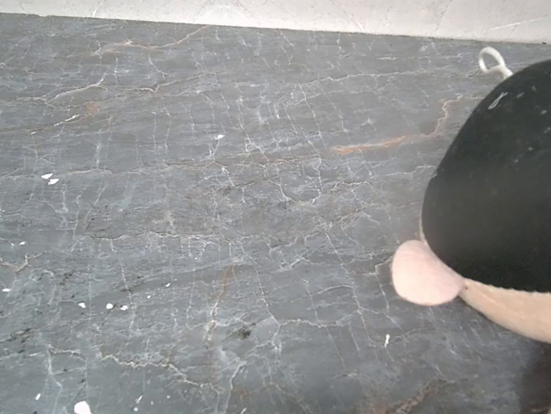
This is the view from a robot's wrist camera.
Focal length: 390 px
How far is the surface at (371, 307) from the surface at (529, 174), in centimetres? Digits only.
8.9
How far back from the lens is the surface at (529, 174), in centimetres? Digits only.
12.9
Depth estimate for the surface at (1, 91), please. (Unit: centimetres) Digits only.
33.6
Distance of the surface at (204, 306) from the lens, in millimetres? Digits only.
194
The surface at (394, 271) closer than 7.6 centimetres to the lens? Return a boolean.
false
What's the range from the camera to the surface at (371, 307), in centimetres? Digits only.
18.3
